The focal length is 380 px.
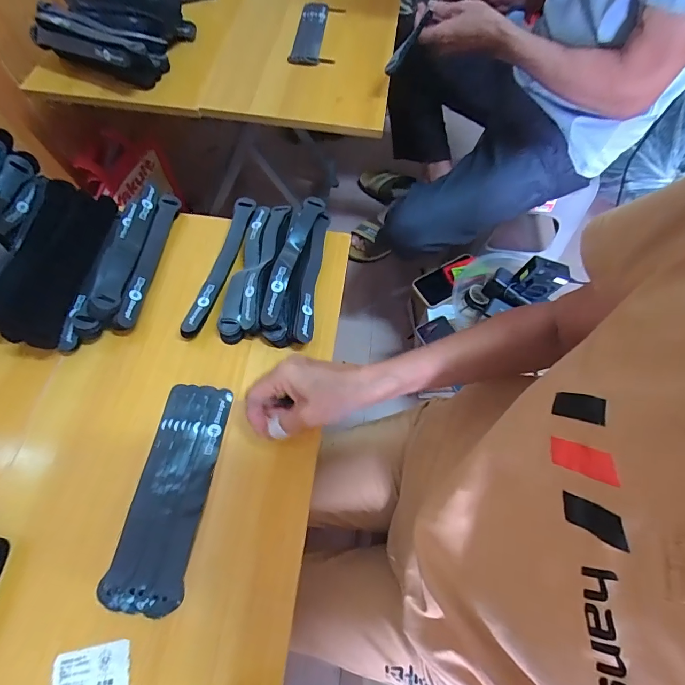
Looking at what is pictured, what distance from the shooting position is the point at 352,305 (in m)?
1.037

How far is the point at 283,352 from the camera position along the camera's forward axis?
441mm

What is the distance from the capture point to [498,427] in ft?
0.950

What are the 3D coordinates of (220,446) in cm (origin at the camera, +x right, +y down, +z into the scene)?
(-12.5, 10.8, 39.6)

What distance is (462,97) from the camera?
0.868 m

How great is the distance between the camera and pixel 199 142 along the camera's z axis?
117.6 centimetres

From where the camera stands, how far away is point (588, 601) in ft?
0.614

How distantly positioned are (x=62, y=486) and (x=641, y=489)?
1.516 feet

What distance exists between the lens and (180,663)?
0.316 m

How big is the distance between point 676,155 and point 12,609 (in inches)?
62.40

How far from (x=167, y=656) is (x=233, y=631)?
0.053m

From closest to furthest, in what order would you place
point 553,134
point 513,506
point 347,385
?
point 513,506
point 347,385
point 553,134

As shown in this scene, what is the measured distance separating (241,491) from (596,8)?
0.856m

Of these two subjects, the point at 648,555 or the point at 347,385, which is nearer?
the point at 648,555

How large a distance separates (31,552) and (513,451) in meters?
0.428

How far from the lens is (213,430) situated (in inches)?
15.58

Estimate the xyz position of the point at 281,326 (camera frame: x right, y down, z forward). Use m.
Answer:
(-0.068, -0.017, 0.426)

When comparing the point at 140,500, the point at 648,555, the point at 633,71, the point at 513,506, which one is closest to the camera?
the point at 648,555

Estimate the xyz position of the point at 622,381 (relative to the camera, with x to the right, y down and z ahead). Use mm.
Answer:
(145, 20, 199)

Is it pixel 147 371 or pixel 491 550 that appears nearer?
pixel 491 550

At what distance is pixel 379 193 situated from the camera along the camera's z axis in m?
1.186

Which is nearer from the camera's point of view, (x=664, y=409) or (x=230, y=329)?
(x=664, y=409)

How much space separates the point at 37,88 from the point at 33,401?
52.5 cm
